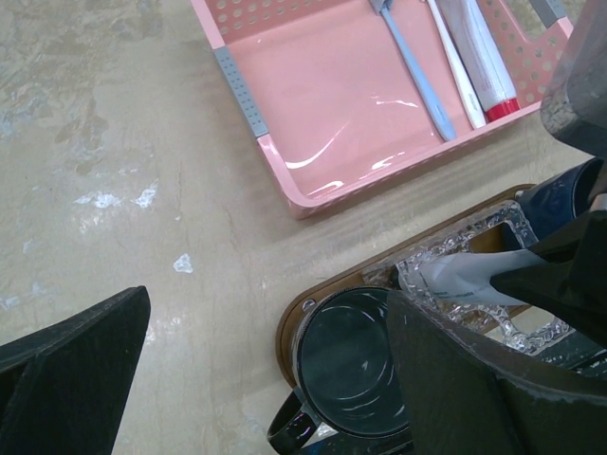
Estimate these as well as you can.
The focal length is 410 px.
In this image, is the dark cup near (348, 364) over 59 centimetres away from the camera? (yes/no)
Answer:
No.
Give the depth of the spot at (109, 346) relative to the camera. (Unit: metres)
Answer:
0.111 metres.
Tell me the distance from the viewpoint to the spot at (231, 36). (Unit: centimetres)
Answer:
39.6 centimetres.
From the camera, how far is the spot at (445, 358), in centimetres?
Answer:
9.4 centimetres.
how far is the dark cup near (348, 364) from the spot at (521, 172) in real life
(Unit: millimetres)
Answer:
267 millimetres.
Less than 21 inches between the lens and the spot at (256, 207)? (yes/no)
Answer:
Yes.
